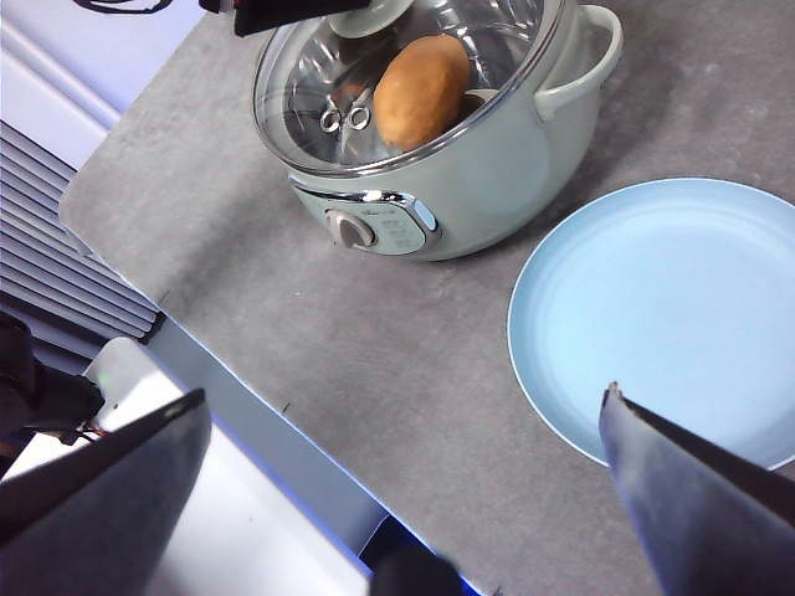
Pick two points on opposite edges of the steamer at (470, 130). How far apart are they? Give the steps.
Actual size ≈ 24.4 cm
Endpoints: (257, 130), (594, 130)
Size in the image = 594 - 257 = 337 px
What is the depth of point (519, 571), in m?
0.346
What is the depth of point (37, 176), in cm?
132.7
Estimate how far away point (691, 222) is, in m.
0.380
